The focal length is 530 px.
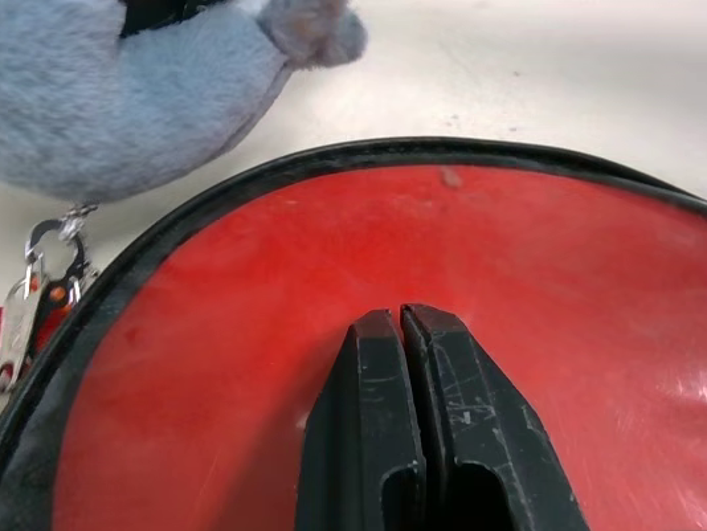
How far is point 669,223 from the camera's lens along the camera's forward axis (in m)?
0.130

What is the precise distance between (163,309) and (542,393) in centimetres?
7.9

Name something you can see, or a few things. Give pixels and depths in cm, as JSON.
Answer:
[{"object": "little metal clip", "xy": [35, 294], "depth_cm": 11.8}]

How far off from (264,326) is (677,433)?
0.084 meters

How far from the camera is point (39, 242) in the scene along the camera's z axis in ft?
0.422

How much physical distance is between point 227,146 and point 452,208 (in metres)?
0.058

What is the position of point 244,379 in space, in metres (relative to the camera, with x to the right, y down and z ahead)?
(-0.022, 0.023, 0.102)

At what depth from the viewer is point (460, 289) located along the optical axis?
0.388 ft

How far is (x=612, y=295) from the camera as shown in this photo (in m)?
0.119

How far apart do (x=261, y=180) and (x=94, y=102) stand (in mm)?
44

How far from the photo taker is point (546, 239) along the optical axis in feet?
0.423

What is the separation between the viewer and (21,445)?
9.0 cm

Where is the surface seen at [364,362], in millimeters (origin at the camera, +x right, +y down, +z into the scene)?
(2, 14, 75)

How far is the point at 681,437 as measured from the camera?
0.099m

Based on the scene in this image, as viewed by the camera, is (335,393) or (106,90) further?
(106,90)

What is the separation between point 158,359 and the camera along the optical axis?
0.335 feet

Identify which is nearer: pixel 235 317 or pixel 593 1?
pixel 235 317

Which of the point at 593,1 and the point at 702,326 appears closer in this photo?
the point at 702,326
